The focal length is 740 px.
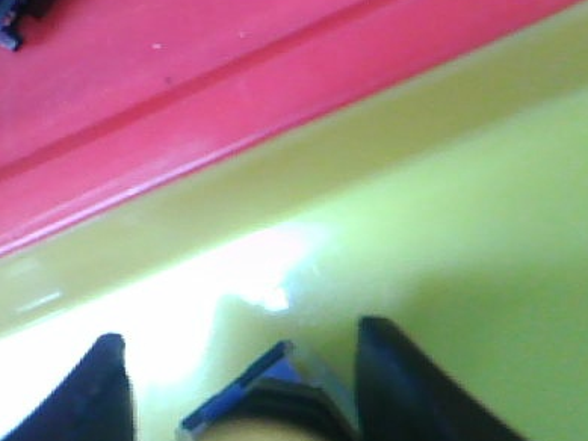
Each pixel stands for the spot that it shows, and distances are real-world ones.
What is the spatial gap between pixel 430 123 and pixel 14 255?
0.085 metres

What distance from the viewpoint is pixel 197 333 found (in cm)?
16.4

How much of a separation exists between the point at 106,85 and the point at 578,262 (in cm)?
10.8

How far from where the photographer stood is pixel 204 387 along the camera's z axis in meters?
0.163

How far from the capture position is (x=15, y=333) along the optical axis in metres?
0.168

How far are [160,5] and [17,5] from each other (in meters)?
0.031

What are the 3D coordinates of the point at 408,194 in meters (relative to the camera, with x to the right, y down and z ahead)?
(0.024, -0.006, 0.160)

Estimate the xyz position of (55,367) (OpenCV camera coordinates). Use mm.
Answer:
(-54, 33, 167)

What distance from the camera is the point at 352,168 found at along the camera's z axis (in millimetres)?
154

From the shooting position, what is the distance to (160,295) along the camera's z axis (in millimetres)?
165

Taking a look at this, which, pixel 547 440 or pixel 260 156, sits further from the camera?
pixel 547 440

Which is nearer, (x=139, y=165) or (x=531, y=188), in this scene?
(x=139, y=165)

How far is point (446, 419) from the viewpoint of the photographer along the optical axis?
0.281 ft

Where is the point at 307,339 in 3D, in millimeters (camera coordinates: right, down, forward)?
(3, 25, 162)

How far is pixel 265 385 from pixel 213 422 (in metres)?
0.013

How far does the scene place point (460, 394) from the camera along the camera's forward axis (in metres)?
0.092

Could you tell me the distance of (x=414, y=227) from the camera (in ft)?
0.525

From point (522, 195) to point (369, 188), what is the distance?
0.031 metres

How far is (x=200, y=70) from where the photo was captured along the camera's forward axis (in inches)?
6.50

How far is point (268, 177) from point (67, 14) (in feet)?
0.216

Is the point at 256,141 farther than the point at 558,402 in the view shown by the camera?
No
